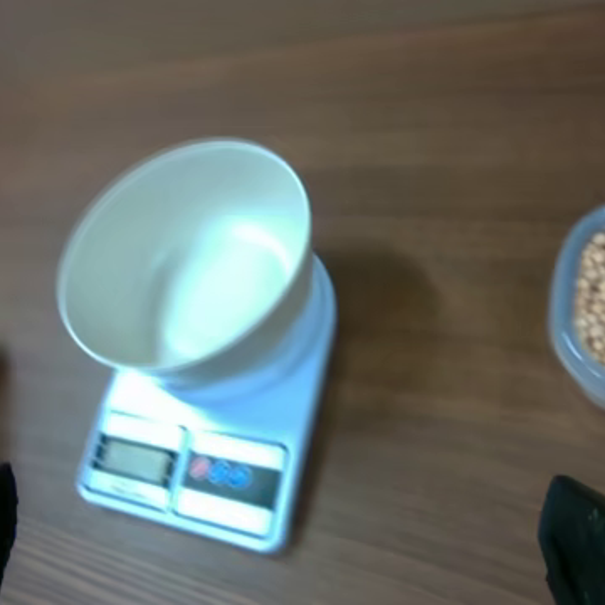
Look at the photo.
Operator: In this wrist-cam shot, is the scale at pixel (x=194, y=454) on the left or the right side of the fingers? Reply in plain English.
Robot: Measured against the claw, the scale at pixel (x=194, y=454) lies left.
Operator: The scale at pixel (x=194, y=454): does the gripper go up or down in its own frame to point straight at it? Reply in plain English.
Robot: In the gripper's own frame, pointing straight at the scale at pixel (x=194, y=454) requires the gripper to move down.
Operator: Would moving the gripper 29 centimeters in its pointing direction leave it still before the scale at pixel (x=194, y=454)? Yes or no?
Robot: no
